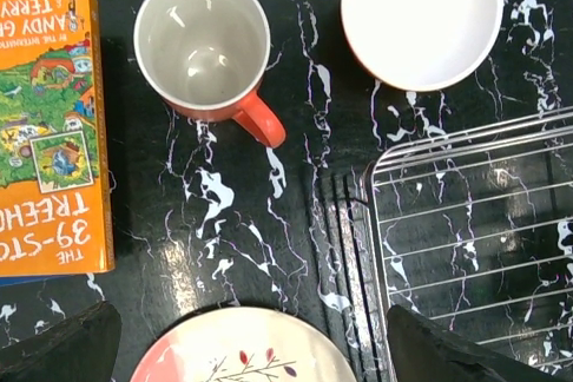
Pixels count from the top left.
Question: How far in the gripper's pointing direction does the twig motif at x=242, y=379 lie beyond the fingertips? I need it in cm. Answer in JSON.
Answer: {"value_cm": 9.2}

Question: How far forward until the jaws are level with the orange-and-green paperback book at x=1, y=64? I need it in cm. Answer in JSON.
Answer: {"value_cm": 21.9}

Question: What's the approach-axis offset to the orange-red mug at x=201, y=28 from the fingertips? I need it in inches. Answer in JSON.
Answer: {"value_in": 10.0}

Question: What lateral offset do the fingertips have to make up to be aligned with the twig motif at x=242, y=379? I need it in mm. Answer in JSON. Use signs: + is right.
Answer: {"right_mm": -15}

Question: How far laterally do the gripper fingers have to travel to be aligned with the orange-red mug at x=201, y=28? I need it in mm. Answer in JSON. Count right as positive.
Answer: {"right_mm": -43}

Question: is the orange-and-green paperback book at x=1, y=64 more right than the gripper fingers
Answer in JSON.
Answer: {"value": false}

